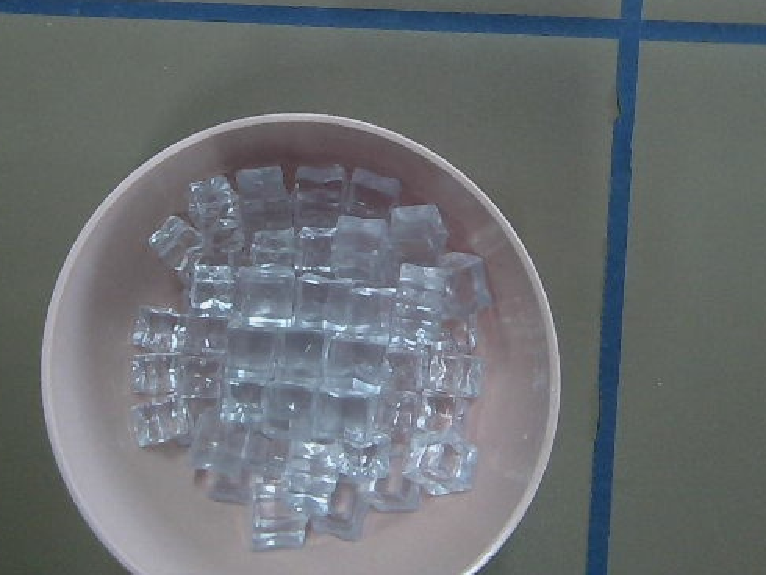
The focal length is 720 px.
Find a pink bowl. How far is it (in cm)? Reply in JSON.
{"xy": [138, 497], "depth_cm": 31.5}
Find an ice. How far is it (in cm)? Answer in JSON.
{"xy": [371, 194], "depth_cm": 33.3}
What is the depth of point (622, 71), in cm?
36.7
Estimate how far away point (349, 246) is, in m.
0.330
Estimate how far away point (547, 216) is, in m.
0.368
